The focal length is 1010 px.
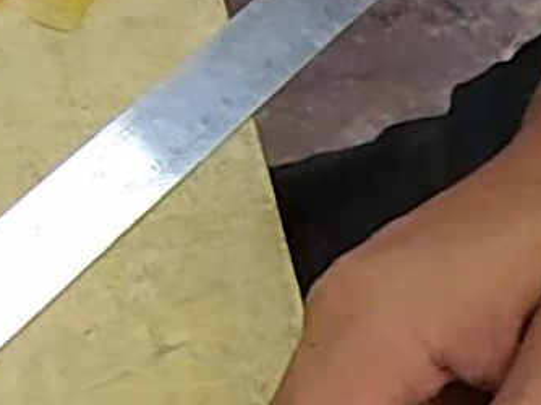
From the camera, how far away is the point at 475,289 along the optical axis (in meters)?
0.187

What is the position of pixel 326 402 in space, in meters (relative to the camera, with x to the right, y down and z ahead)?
(0.010, 0.036, 0.188)

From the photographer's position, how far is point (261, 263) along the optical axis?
29.2cm

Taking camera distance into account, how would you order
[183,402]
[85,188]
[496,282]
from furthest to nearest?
[85,188]
[183,402]
[496,282]

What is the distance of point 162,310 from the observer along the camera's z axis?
0.285 metres

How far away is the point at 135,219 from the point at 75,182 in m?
0.023

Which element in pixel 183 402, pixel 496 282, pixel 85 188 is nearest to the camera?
pixel 496 282

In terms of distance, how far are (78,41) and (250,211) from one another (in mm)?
84

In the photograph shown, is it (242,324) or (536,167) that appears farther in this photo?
(242,324)

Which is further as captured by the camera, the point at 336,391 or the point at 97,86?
the point at 97,86

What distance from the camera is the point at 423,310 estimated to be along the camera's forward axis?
18.8 cm

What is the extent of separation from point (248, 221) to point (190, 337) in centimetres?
3.9

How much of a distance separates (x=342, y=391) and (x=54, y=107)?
0.539ft

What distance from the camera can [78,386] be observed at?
275 millimetres

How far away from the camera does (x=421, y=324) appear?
18.8cm

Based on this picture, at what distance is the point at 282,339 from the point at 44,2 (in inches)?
5.54

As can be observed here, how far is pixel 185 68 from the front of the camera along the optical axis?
320 millimetres

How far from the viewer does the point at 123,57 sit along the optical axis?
1.064ft

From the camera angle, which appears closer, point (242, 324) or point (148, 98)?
point (242, 324)

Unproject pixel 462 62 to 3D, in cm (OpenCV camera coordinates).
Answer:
(22.0, -16.1, 116.2)

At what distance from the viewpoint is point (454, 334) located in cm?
18.8

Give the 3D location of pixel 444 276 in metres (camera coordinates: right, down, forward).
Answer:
(0.032, 0.013, 0.188)

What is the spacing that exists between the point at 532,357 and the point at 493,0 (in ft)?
3.549
